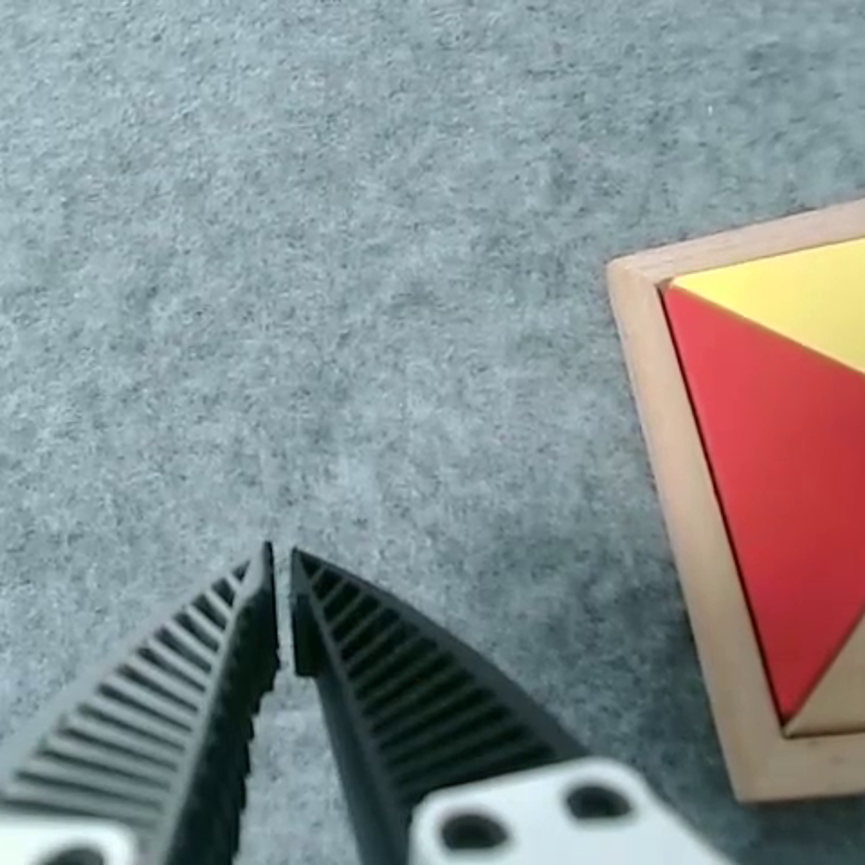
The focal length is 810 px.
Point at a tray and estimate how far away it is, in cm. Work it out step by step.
Location: (694, 543)
Edge pixels: (775, 221), (825, 795)
Size in the image = √((825 - 775)² + (795 - 221)²) = 576 px
Physical size ≈ 12.0 cm
Distance = focal length × physical size / size in the image = 810 × 12.0 / 576 = 16.9 cm
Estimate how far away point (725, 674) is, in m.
0.150
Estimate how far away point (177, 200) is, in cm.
25.5
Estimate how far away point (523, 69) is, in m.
0.229
